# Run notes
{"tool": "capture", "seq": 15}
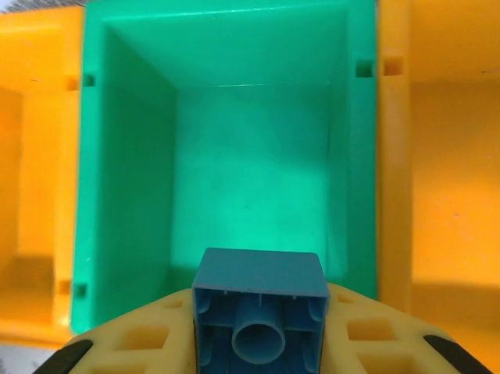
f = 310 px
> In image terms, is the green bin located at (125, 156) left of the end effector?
yep
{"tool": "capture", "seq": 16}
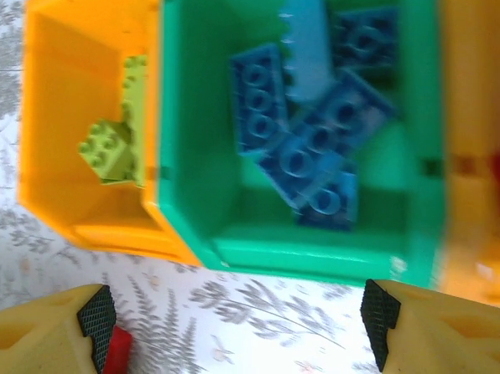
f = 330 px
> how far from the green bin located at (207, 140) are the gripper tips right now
0.106 m
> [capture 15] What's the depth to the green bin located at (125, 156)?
0.145 m
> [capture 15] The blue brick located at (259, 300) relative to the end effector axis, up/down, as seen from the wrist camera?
up: 0.020 m
